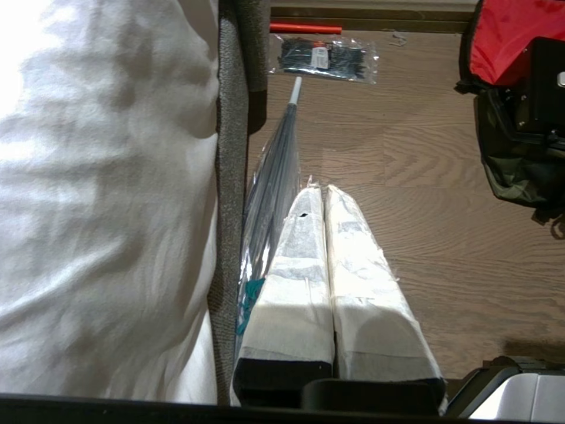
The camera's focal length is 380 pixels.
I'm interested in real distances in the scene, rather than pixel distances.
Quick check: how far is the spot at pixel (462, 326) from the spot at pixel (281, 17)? 72 centimetres
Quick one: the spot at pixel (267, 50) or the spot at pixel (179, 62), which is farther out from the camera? the spot at pixel (267, 50)
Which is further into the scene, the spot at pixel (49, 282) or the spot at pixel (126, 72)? the spot at pixel (126, 72)
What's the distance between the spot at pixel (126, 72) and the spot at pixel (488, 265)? 69 centimetres
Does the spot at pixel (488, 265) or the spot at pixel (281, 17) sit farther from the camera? the spot at pixel (281, 17)
